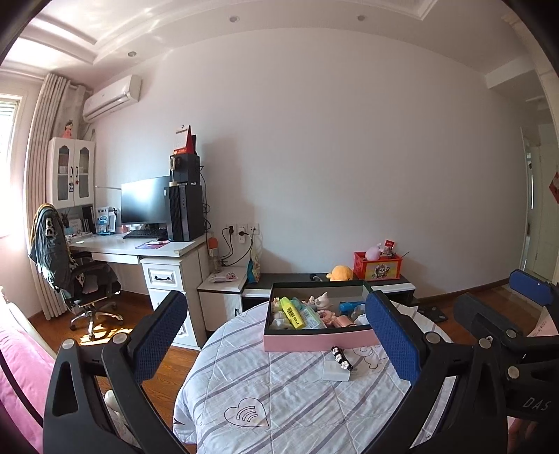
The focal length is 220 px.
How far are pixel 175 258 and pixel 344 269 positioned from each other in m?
1.038

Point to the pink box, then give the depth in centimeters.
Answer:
(319,341), 38.1 centimeters

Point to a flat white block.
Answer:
[335, 373]

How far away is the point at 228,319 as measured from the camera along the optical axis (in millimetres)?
1327

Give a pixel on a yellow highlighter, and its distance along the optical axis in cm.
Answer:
(292, 307), 46.2 cm

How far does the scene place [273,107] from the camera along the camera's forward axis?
1.458m

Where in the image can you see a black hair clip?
(340, 357)

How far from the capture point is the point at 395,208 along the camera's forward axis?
1.496 m

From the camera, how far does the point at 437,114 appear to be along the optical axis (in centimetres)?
132.6

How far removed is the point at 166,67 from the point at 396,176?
90.94 inches

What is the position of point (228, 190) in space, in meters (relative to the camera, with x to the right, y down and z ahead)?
(-0.346, -0.291, 1.573)

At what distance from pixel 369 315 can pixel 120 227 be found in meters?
2.191

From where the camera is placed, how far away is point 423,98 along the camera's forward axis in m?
1.319

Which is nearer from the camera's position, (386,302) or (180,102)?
(386,302)

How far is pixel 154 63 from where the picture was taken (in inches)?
56.59

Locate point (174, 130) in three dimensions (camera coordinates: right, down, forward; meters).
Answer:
(-0.843, -0.839, 1.536)

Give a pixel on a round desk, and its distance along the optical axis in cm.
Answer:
[265, 391], 28.2 cm

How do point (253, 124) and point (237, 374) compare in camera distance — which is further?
point (253, 124)

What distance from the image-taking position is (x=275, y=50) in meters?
1.368

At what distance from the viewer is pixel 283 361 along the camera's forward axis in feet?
1.173

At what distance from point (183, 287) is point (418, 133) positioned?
2.102 metres

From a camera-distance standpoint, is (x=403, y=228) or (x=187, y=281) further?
(x=403, y=228)
